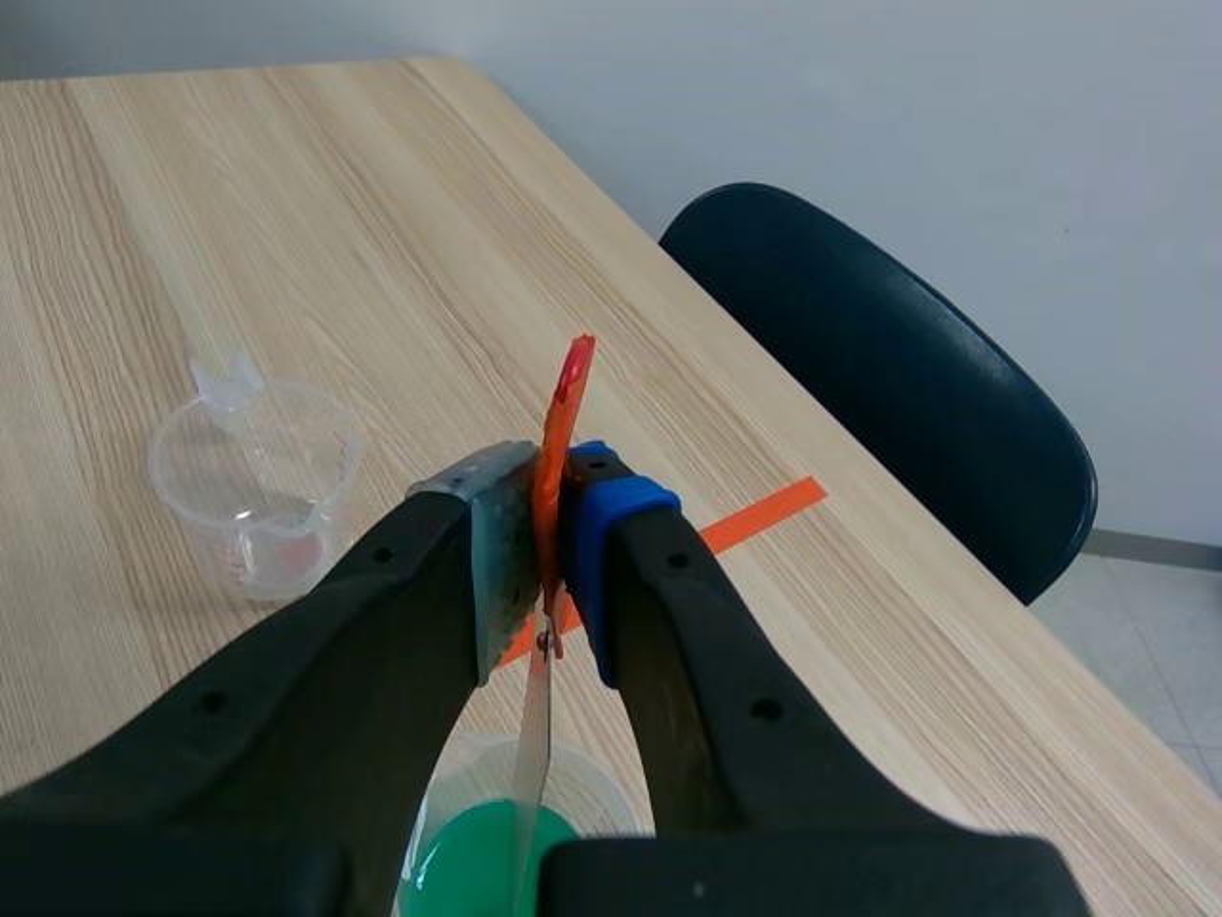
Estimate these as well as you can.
[request] For my lab report, what is the width of the measuring cup at (252,463) (mm)? Number only.
[reply] 94
[request] Can you tell me which is farther away, the green liquid at (464,874) or the measuring cup at (252,463)?
[reply] measuring cup
[request] How much distance lies between the measuring cup at (252,463) and the green liquid at (464,874), point to point (mm)? Number only.
[reply] 268
